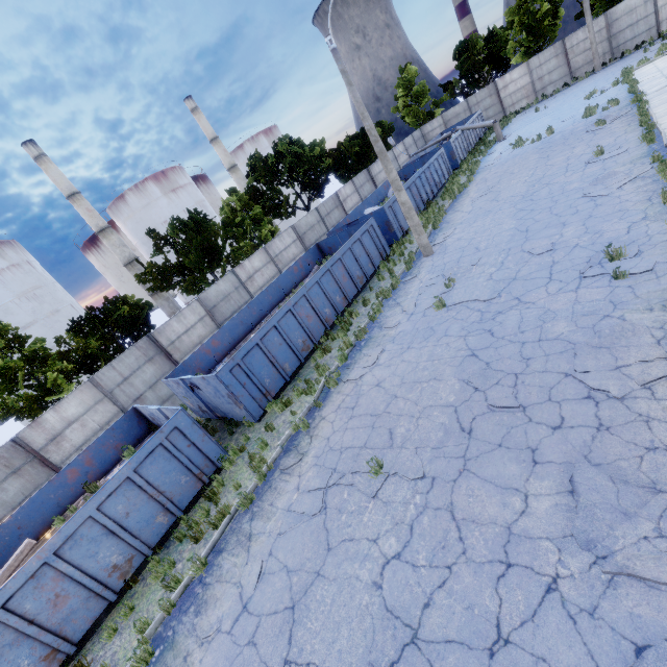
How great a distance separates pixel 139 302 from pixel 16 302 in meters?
25.2

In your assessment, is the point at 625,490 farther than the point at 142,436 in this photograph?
No

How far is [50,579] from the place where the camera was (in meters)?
6.95

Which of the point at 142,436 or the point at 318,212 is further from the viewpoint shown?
the point at 318,212

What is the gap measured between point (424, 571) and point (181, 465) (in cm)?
687

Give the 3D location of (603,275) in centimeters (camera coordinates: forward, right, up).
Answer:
(800, 649, 139)

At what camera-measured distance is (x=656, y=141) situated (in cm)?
1212

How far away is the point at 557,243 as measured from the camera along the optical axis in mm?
10266

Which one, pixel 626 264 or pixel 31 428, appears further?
pixel 31 428

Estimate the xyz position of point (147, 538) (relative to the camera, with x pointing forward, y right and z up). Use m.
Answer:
(8.28, -4.62, -5.09)

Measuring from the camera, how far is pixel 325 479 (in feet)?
24.3

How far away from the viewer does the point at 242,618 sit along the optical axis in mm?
5871

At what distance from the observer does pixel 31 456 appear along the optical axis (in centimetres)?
1197

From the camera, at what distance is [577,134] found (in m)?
17.8

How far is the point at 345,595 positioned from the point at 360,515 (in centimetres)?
128

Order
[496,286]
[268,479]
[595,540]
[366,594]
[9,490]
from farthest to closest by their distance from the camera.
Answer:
[9,490] > [496,286] > [268,479] > [366,594] > [595,540]

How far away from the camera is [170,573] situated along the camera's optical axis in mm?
7211

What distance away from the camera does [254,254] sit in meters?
20.2

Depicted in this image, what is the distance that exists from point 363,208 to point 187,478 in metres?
20.8

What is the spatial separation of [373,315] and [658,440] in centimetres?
874

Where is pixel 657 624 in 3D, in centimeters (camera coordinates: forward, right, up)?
(342, 332, -299)

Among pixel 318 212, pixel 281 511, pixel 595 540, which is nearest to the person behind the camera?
pixel 595 540

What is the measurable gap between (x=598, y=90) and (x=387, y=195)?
51.4ft
